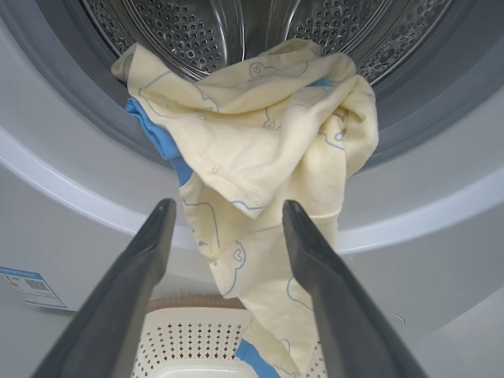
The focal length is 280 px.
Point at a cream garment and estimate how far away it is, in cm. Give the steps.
Pixel: (275, 136)
Edges: (188, 223), (377, 131)
Size in pixels = √((377 - 188)² + (223 - 131)²) = 210 px
Physical size ≈ 14.4 cm
Depth = focal length × physical size / size in pixels = 280 × 14.4 / 210 = 19.2 cm
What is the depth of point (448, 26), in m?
0.195
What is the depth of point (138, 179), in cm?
22.4
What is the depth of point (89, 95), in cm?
18.5
